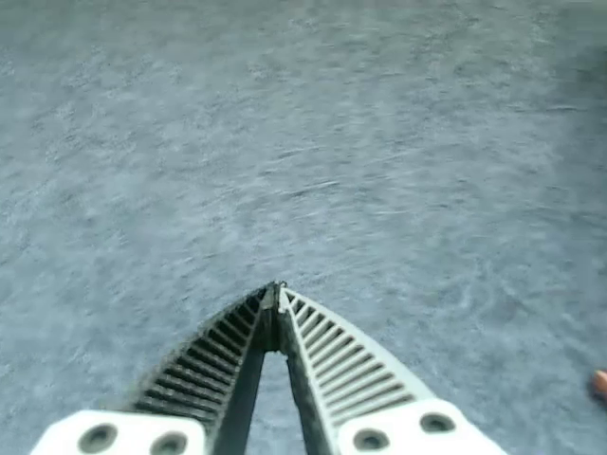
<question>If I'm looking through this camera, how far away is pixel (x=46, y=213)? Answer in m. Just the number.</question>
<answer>0.233</answer>
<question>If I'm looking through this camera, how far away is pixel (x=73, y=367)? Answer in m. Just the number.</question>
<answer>0.190</answer>
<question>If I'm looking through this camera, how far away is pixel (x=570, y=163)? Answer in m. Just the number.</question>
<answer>0.204</answer>
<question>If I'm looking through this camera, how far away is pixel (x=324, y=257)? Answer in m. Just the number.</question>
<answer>0.197</answer>
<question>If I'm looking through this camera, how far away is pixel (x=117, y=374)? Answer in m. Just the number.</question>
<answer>0.185</answer>
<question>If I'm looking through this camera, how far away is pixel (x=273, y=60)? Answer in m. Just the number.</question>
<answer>0.265</answer>
